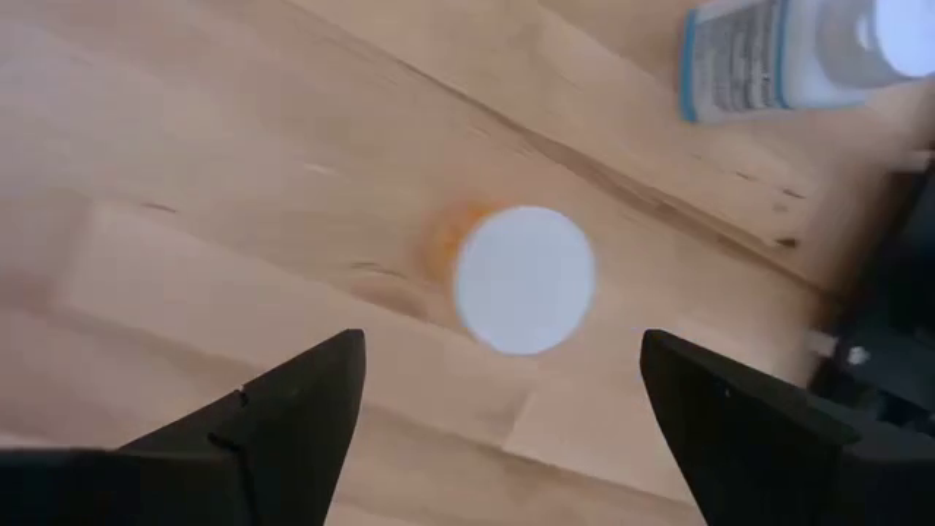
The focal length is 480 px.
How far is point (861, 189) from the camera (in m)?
0.253
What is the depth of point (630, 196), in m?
0.219
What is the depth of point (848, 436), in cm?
6.1
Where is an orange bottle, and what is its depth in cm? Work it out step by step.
Position in the image: (522, 278)
Edge pixels: (502, 351), (516, 207)
Size in the image = √((516 - 502)² + (351 - 207)²) = 145 px
Physical size ≈ 4.2 cm
Distance from the camera = focal length × physical size / size in the image = 480 × 4.2 / 145 = 13.9 cm
